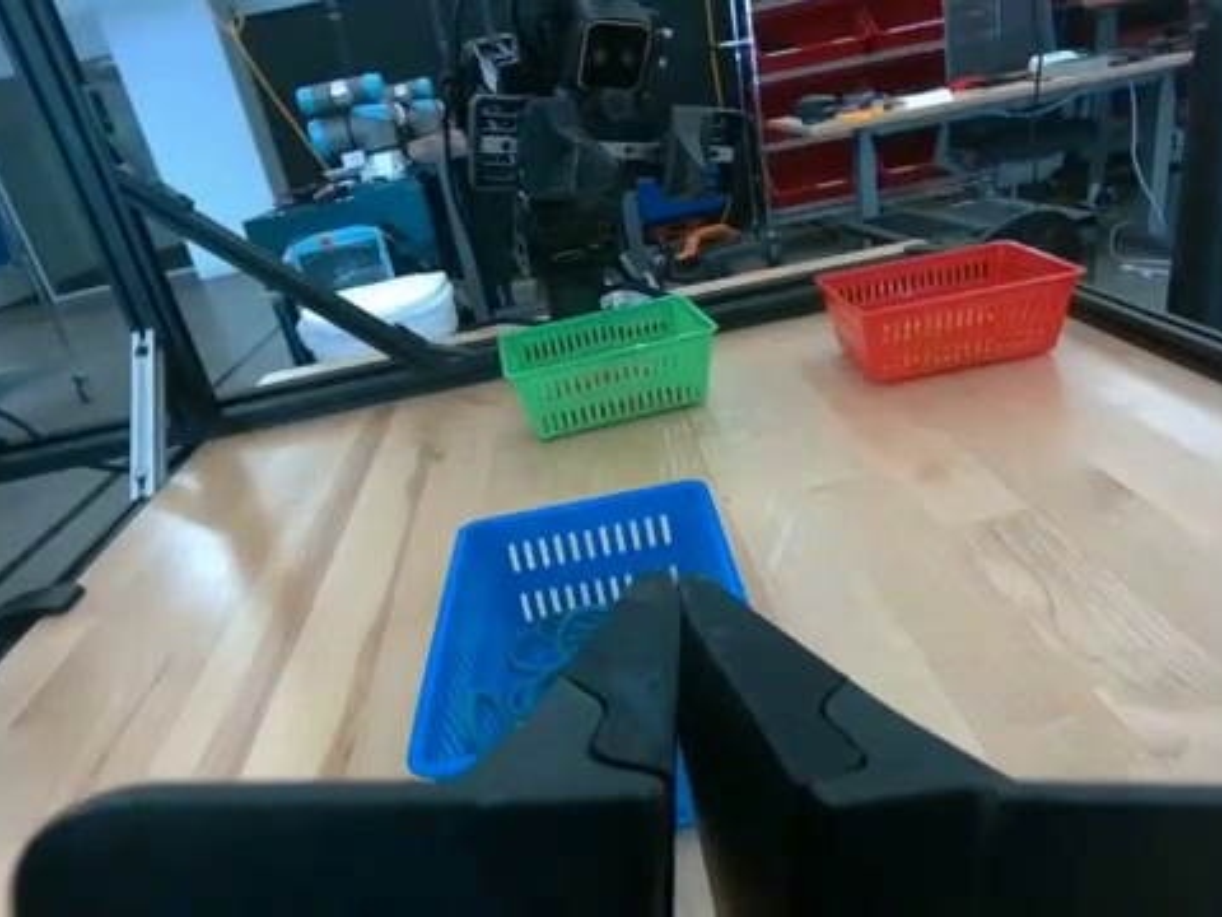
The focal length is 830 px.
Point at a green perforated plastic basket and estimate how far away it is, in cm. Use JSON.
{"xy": [607, 368], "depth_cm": 57.0}
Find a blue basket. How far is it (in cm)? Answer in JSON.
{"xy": [543, 561], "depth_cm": 37.7}
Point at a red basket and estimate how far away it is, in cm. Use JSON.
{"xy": [935, 314], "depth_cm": 54.1}
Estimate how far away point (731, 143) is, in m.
0.559
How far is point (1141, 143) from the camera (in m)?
3.292
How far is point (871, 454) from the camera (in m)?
0.485
